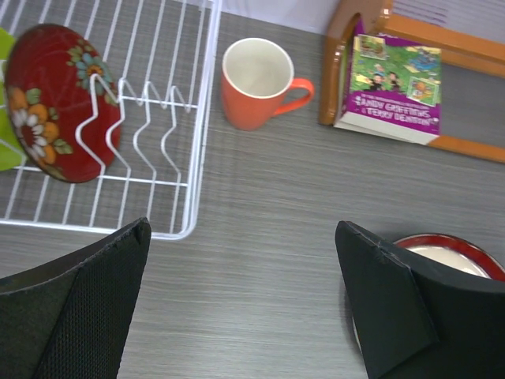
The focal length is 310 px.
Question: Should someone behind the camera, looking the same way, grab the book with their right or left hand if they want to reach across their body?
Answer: left

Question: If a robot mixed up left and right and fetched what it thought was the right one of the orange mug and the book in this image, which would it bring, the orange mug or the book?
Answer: the orange mug

